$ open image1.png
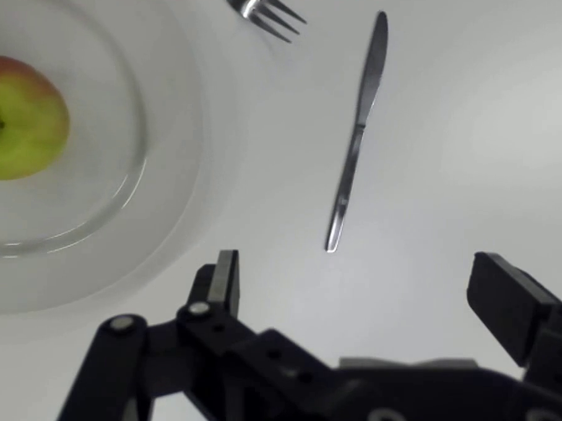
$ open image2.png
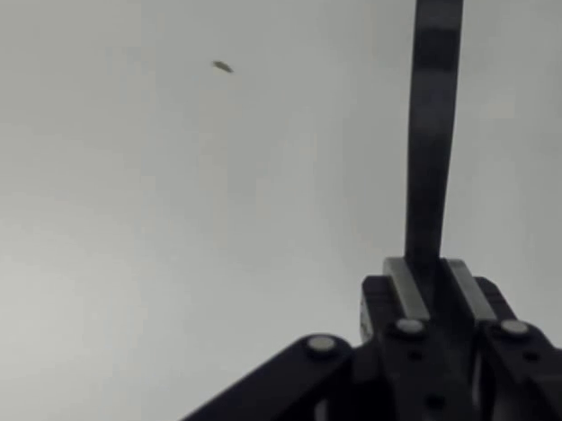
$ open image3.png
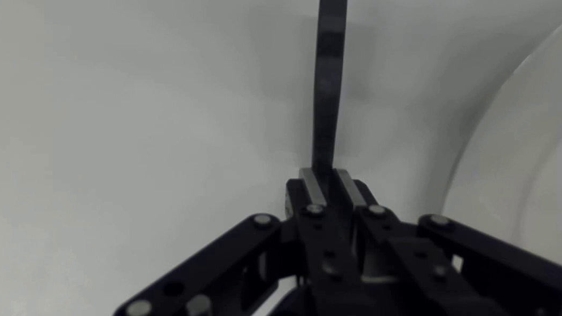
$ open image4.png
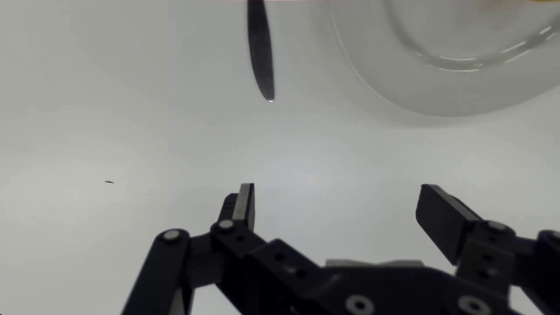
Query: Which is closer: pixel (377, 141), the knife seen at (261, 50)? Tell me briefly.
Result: The closer one is the knife seen at (261, 50).
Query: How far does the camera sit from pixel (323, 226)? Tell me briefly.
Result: 36.2 cm from the camera.
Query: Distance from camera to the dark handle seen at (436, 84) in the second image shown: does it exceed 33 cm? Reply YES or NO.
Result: NO
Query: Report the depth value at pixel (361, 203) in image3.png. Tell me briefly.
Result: It's 13.7 cm away.
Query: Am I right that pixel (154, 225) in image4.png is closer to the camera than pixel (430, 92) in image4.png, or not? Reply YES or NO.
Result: NO
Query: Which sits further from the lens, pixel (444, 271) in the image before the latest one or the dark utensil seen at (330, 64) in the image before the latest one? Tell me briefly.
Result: The dark utensil seen at (330, 64) in the image before the latest one, I'd say.
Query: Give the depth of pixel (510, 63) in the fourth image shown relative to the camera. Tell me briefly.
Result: 24.8 cm from the camera.
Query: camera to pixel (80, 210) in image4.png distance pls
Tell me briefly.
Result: About 32.2 cm from the camera.
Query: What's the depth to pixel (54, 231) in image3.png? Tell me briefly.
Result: Roughly 19.2 cm from the viewpoint.
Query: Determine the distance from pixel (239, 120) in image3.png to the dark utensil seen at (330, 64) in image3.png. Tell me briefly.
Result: I'd say 5.4 cm.
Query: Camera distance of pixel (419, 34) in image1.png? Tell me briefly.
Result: Roughly 36.6 cm from the viewpoint.
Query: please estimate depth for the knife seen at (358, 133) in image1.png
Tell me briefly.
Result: Approximately 37.2 cm.
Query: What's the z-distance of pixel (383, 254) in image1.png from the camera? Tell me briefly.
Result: It's 41.9 cm away.
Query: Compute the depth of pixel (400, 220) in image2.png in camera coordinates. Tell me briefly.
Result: It's roughly 23.4 cm from the lens.
